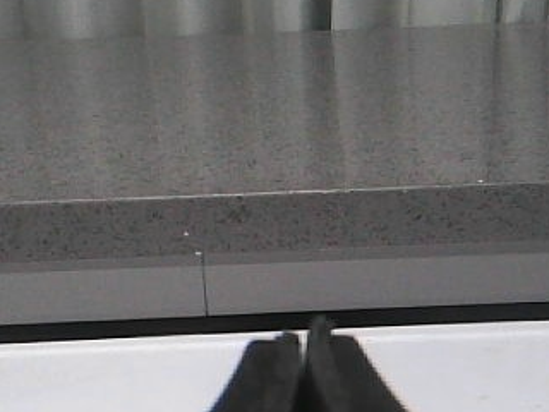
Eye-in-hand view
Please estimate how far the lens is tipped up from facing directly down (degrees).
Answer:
approximately 69°
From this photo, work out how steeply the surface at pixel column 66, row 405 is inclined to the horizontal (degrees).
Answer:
approximately 0°
